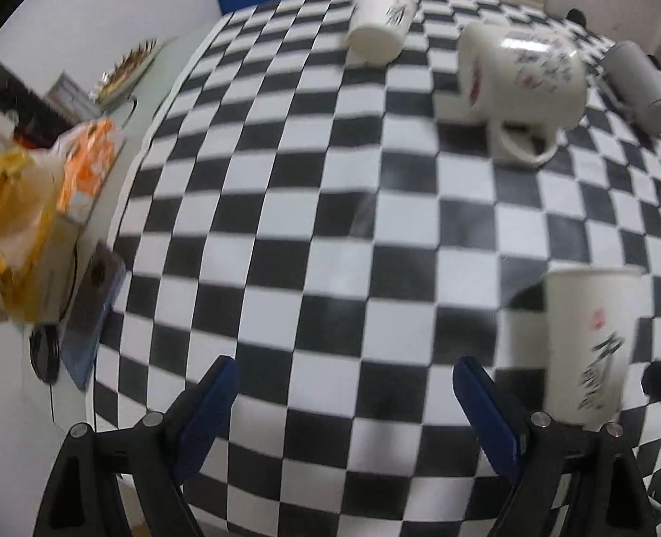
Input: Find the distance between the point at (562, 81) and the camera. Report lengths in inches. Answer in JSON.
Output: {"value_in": 5.0}
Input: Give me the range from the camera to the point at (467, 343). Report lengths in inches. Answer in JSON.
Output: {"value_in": 6.7}
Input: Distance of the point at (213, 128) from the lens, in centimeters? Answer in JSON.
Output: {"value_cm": 26.3}
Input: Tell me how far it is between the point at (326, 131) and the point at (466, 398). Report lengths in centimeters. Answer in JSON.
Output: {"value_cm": 22.3}
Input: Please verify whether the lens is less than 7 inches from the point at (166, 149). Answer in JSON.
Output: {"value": false}
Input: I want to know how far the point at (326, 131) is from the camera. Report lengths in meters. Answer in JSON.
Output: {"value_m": 0.233}
